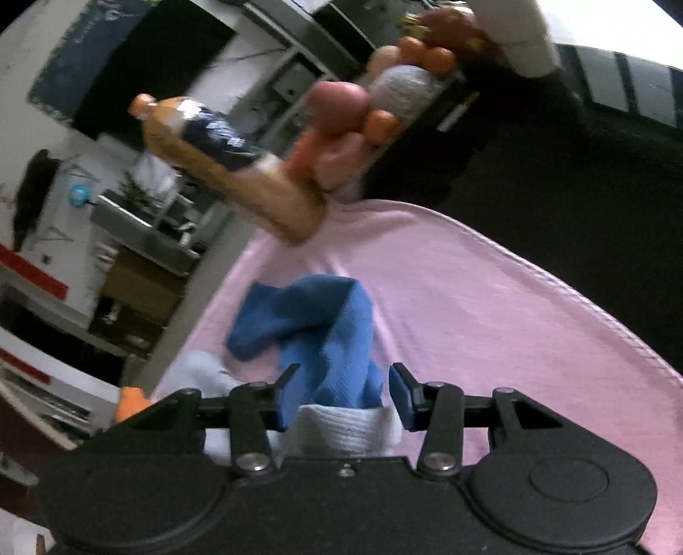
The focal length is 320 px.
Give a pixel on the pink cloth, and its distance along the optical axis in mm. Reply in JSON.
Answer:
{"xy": [469, 307], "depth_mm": 207}

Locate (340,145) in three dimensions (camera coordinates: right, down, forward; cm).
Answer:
(-0.9, -16.6, 32.3)

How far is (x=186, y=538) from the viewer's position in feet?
0.108

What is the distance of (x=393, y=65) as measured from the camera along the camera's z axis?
306mm

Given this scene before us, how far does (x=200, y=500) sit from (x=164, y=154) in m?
0.359

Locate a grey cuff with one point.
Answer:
[345, 427]

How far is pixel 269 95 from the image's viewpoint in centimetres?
182.3

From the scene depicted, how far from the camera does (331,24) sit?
1481mm

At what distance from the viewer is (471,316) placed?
0.203 m

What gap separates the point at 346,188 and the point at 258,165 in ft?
0.352

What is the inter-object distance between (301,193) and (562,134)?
299 millimetres

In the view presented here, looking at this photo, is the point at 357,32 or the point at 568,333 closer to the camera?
the point at 568,333

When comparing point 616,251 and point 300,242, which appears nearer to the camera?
point 616,251

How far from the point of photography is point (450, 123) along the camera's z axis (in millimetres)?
311

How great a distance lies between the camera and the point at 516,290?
0.187 m

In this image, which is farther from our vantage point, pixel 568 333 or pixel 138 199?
pixel 138 199

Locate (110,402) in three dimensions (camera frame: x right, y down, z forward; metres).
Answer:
(-2.684, 1.204, 2.671)

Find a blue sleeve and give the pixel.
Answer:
(319, 329)

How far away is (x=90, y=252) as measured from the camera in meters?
1.881

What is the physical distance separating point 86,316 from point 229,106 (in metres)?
2.198
